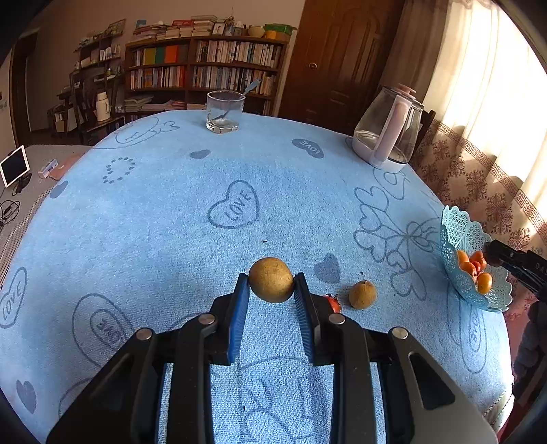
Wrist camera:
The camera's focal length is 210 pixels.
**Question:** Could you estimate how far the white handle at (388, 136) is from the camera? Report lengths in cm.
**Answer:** 32.7 centimetres

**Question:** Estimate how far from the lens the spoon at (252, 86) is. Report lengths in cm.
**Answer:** 31.7 centimetres

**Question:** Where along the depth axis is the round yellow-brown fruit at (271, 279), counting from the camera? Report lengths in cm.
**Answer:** 10.8 centimetres

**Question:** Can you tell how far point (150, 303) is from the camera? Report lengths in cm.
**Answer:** 14.4 centimetres

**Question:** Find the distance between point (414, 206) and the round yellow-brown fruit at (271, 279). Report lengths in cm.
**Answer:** 36.5 centimetres

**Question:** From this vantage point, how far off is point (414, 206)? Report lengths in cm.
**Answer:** 33.7 centimetres

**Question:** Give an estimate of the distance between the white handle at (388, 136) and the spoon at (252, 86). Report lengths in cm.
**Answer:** 26.7 centimetres

